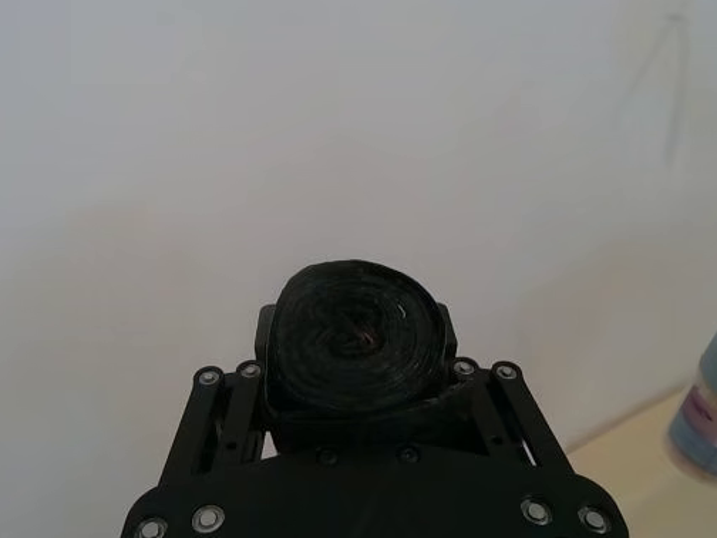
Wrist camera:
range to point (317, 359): 5.9 inches.
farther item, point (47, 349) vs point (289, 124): Point (289, 124).
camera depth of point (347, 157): 12.8 inches.
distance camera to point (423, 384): 5.7 inches.
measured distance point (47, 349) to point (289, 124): 6.6 inches.
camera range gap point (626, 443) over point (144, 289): 9.1 inches.
